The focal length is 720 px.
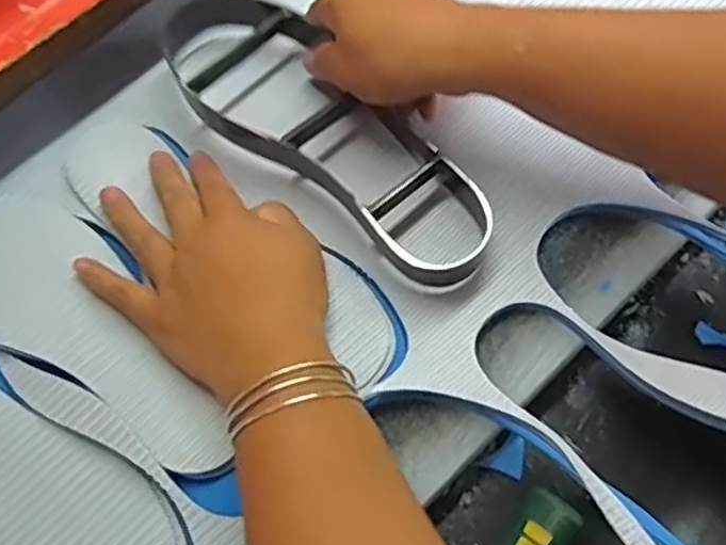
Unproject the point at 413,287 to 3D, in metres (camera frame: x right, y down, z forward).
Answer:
(0.030, 0.008, 0.408)

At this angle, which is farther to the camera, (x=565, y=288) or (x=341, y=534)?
(x=565, y=288)

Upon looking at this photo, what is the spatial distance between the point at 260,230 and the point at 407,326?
9.7 centimetres

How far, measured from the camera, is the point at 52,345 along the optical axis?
409 mm

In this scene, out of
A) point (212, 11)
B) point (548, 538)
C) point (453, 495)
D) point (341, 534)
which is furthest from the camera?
point (212, 11)

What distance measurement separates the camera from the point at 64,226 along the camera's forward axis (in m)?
0.44

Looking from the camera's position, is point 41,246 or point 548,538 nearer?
point 548,538

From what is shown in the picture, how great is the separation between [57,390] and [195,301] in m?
0.09

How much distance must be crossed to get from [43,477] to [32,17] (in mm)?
252

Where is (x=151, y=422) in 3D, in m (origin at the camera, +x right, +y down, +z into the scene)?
(-0.110, 0.079, 0.387)

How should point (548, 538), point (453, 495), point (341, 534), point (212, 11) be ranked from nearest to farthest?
point (341, 534) < point (548, 538) < point (453, 495) < point (212, 11)

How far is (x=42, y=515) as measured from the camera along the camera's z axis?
383 millimetres

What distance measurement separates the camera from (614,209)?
41.6 centimetres

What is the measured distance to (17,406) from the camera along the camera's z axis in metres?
0.40

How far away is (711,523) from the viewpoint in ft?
1.24

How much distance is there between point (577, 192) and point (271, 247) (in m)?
0.18

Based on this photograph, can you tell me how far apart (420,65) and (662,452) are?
0.25 m

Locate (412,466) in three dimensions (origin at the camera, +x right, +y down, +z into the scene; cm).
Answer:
(2.7, 10.2, 38.1)

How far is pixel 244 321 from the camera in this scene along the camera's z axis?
358 mm

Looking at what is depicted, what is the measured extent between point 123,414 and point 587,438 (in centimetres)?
25.8

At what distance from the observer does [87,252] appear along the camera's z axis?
43.1 centimetres

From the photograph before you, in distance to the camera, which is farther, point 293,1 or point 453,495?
point 293,1

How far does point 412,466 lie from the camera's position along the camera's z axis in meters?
0.38
